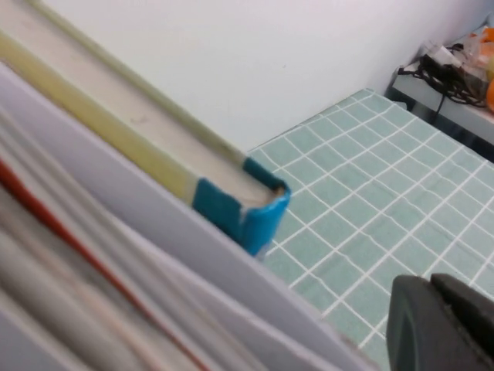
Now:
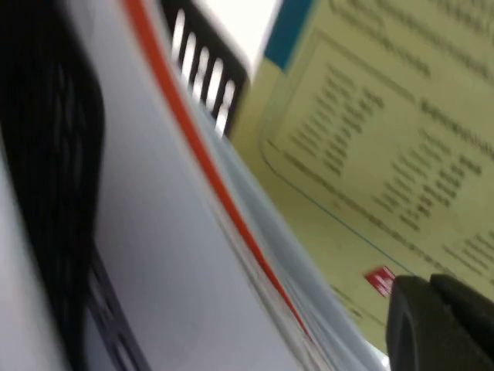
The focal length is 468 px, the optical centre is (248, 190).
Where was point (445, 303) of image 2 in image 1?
on the gripper
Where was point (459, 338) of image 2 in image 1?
on the gripper
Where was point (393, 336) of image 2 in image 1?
on the gripper
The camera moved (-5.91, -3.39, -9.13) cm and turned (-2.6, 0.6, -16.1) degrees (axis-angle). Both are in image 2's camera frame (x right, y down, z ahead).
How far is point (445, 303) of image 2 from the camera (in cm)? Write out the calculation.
Same point in image 1: it moves with the camera, so can't triangulate
Depth ≈ 9.8 cm
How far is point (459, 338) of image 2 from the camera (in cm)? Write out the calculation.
Same point in image 1: it moves with the camera, so can't triangulate
Depth ≈ 8.4 cm
